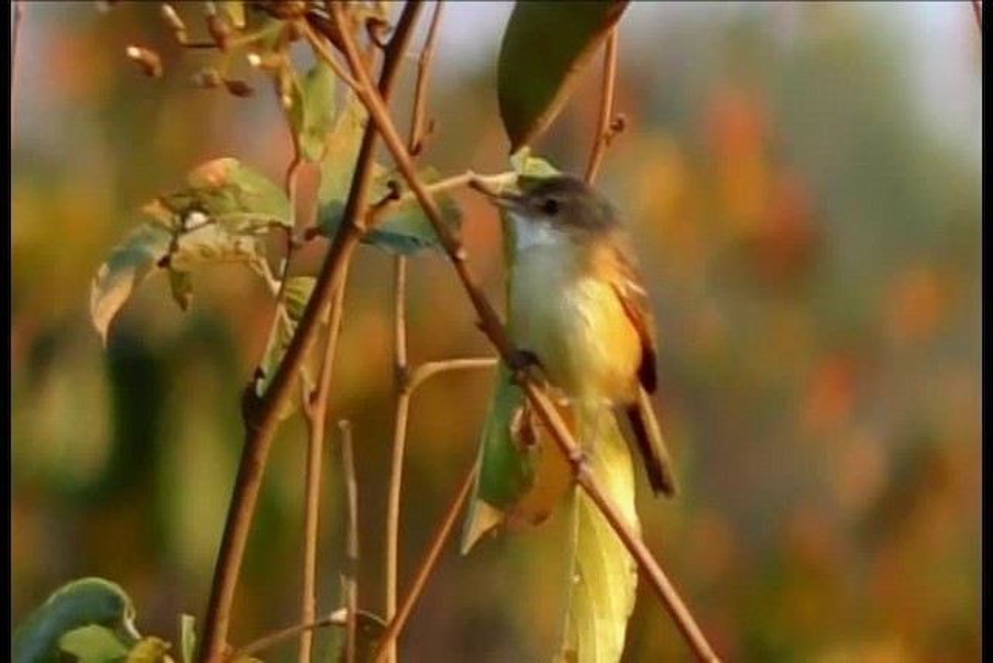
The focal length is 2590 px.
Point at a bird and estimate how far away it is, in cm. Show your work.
Pixel: (584, 308)
Edge pixels: (531, 177), (664, 494)
Span in the image = sqrt((664 - 531)^2 + (494 - 177)^2) = 344 px
Real span ≈ 10.3 cm
Depth = focal length * real span / span in the image = 2590 * 10.3 / 344 = 77.5 cm
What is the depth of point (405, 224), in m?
0.571
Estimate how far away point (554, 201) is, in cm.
74.2
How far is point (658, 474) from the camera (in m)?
0.781
